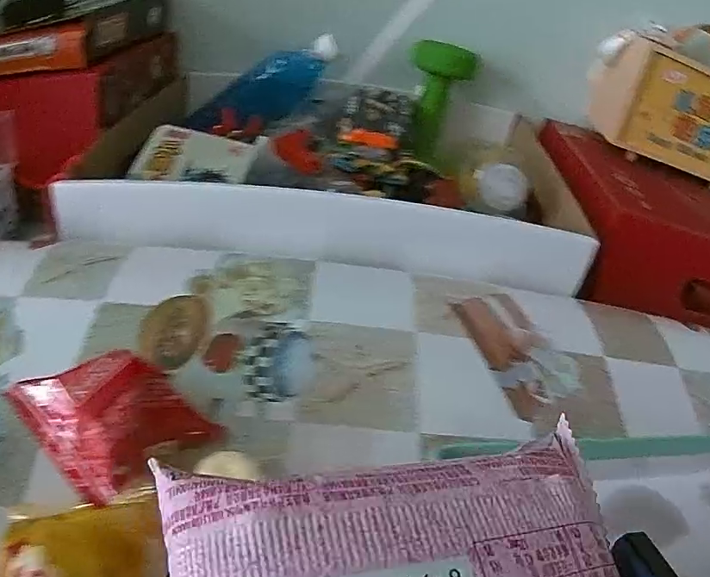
If I'm looking through this camera, how far away is the spot at (632, 541), in mm? Roughly is fine. Number only.

86

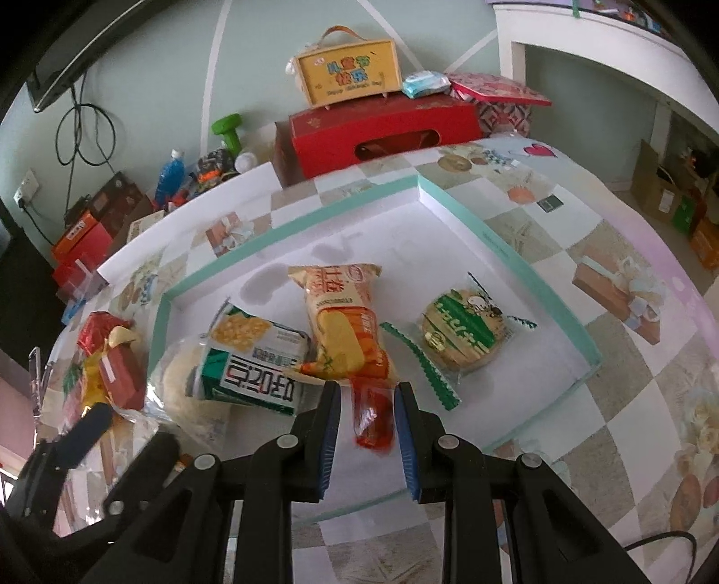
If I'm looking through this camera, how far away is the spot at (214, 468), in mm? Roughly is fine. Number only.

62

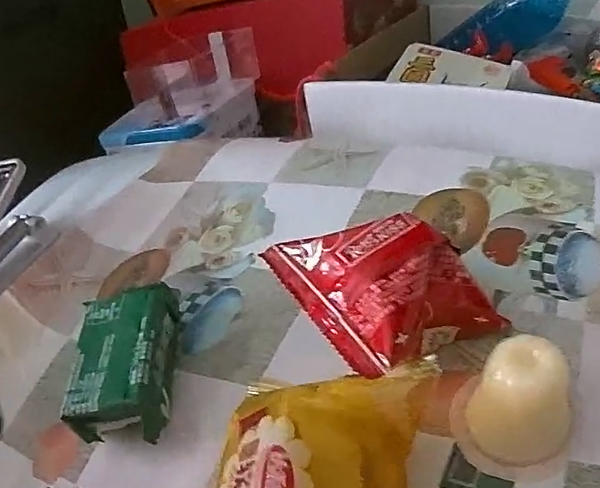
If I'm looking through this camera, how far away is the spot at (355, 315), in mm? Roughly is fine. Number only.

159

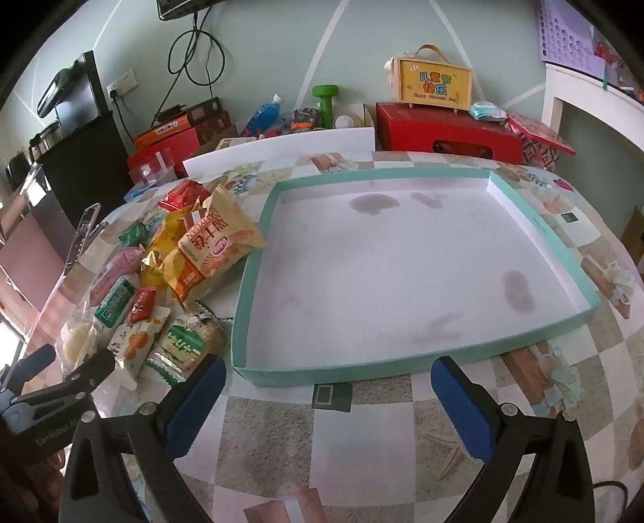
If I'm looking through this camera, how far away is the spot at (413, 370), in mm? Roughly is fine. Number only.

143

